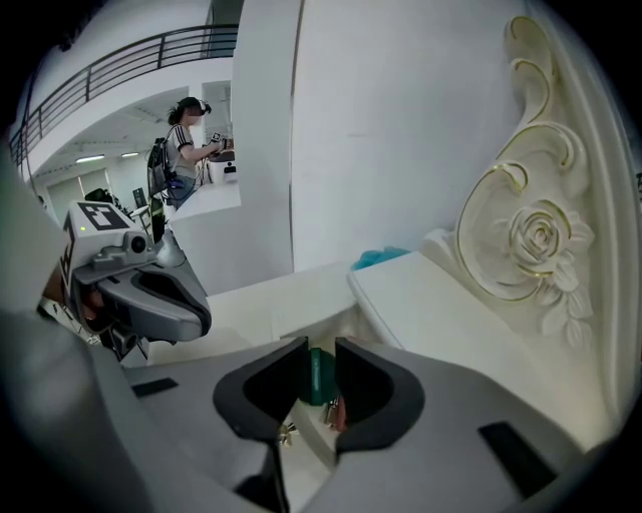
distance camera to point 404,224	24.1 centimetres.
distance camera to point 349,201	36.0 centimetres.
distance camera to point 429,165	17.4 centimetres.
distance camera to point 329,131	34.7 centimetres.
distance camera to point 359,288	14.1 centimetres.
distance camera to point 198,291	12.0 centimetres.
